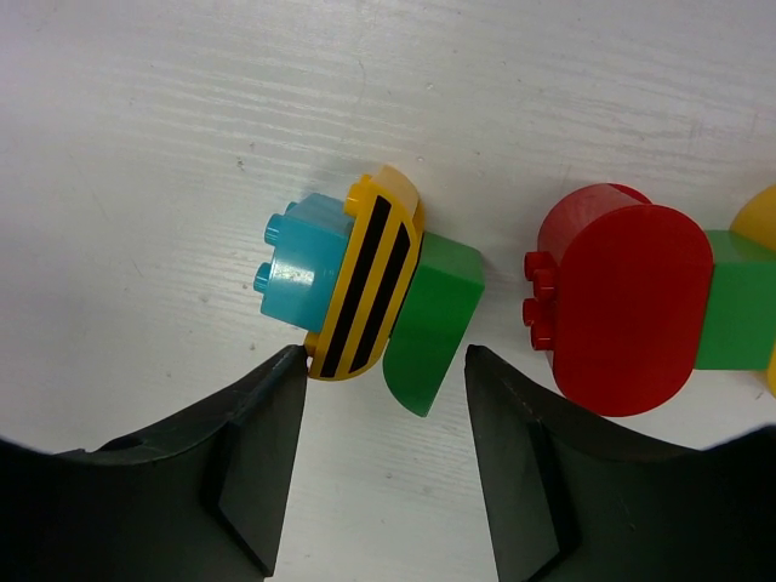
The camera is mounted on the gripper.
Q: From the camera's view, which side of the gripper, right or left, is opposite the side the glossy rounded red brick at (625, 309) is on?
[A] right [B] left
A: [B]
Q: To push the glossy rounded red brick at (625, 309) off the nearer of the photo's left and right edges, which side of it do I poke, left or right?
[A] right [B] left
A: [B]
Q: With the camera looking straight north, which compass direction, west or east, leads from the rounded green brick at (435, 314) toward the cyan brick at (296, 274)?
[A] west [B] east
A: [A]
Q: If the two objects switched spots, which would shift left in the camera's view, the rounded green brick at (435, 314) or the cyan brick at (296, 274)?
[A] the cyan brick [B] the rounded green brick
A: [B]
